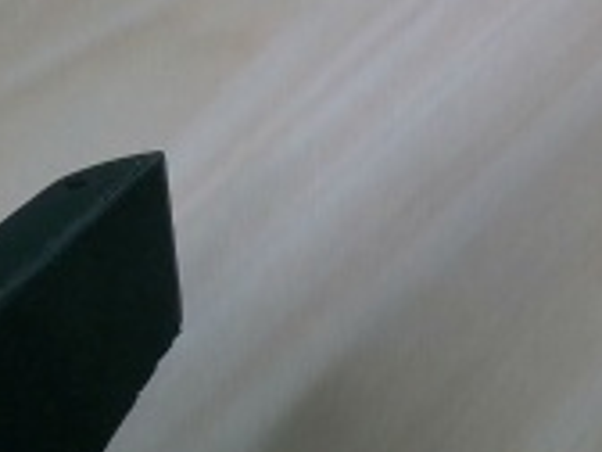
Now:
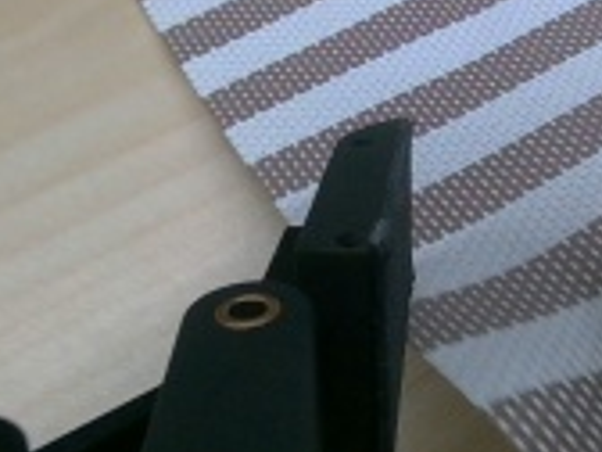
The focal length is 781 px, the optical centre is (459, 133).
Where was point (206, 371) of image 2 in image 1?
on the gripper
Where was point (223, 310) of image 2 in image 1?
on the gripper
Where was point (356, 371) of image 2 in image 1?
on the gripper
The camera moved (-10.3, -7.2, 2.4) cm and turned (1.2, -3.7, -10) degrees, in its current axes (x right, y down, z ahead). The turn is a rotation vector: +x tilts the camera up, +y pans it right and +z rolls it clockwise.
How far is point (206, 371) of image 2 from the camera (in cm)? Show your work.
Same point in image 1: it moves with the camera, so can't triangulate
Estimated depth ≈ 6.1 cm
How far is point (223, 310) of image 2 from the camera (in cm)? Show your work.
Same point in image 1: it moves with the camera, so can't triangulate
Estimated depth ≈ 6.9 cm
